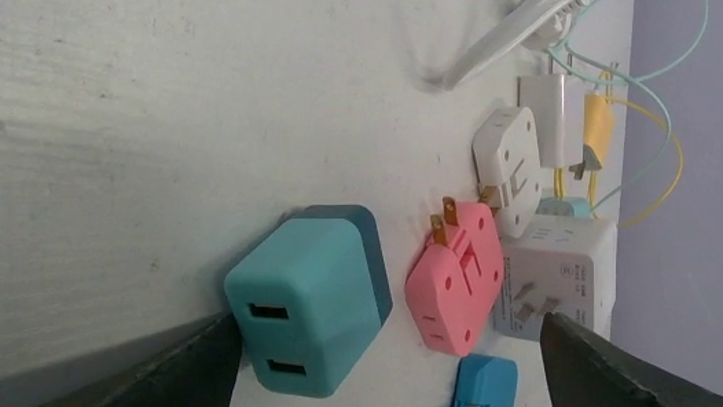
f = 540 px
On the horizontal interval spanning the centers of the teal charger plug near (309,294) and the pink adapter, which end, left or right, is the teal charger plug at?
Left.
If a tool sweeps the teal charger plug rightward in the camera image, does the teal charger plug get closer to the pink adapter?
Yes.
